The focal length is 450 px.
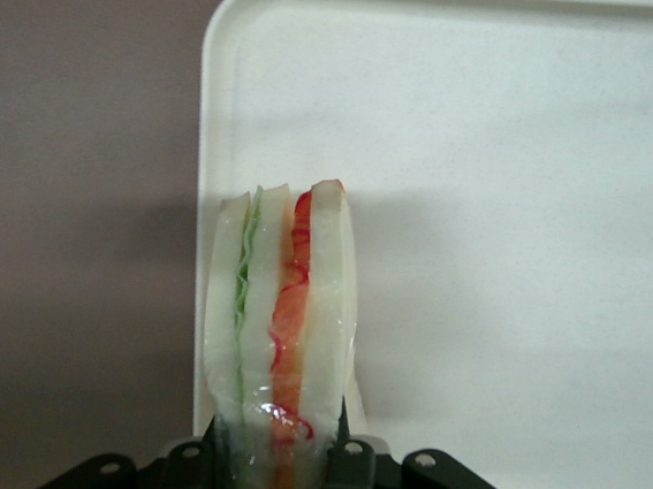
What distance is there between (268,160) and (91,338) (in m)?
0.14

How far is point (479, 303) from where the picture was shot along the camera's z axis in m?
0.21

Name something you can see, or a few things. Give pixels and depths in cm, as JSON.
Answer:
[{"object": "tray", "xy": [524, 188], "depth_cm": 19.6}, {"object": "sandwich", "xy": [278, 336], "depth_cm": 13.5}]

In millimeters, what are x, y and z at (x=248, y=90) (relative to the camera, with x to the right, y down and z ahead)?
(-35, -69, 199)

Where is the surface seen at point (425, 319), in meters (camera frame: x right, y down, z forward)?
(0.047, 0.035, 0.211)

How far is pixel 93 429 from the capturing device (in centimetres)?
24.9

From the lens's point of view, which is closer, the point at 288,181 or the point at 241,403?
the point at 241,403

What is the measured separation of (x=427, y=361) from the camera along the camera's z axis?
21.5 cm

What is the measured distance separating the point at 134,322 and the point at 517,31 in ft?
0.74

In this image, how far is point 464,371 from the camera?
21.5 cm

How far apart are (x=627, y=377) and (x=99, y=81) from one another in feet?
0.94

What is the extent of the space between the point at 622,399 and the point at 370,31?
0.21 meters

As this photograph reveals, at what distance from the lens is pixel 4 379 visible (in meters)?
0.25

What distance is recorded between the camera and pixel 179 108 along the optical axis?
208 millimetres

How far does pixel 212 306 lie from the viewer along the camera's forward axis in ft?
0.47

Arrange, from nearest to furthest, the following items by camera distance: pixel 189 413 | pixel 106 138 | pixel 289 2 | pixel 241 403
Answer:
pixel 241 403 < pixel 289 2 < pixel 106 138 < pixel 189 413

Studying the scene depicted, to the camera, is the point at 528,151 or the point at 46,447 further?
the point at 46,447

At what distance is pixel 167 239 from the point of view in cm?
22.2
